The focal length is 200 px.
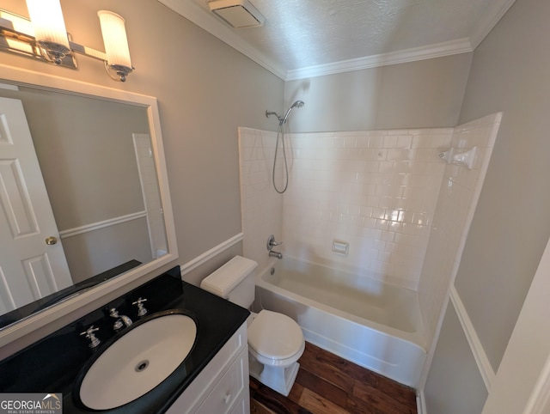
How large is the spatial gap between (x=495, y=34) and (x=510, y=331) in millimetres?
1486

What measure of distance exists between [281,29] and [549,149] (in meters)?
1.42

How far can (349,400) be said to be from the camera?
1.40m

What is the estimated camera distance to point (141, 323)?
952mm

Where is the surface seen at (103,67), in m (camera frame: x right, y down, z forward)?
(-0.69, -0.56, 0.81)

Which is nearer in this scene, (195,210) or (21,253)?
(21,253)

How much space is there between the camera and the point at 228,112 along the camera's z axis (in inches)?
56.0

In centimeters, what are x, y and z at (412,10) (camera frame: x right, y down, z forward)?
(76, -109, 112)

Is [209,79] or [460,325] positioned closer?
[460,325]

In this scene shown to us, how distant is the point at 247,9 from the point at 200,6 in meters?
0.26

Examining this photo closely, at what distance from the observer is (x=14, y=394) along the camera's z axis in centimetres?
66

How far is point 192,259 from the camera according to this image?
4.37 feet

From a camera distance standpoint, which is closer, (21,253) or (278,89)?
(21,253)

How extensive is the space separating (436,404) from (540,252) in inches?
43.8

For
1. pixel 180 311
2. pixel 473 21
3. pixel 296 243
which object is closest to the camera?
pixel 180 311

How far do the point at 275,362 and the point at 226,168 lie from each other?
1.32 meters

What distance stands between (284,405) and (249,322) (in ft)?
1.84

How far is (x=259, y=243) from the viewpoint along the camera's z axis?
2047mm

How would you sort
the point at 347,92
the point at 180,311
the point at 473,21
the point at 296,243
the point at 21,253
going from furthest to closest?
the point at 296,243 > the point at 347,92 > the point at 473,21 > the point at 180,311 > the point at 21,253

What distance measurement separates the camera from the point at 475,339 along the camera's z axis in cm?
86

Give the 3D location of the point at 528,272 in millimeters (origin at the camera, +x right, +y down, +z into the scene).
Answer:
(800, 207, 639)

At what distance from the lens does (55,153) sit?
0.74m

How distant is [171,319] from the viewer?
1015 millimetres
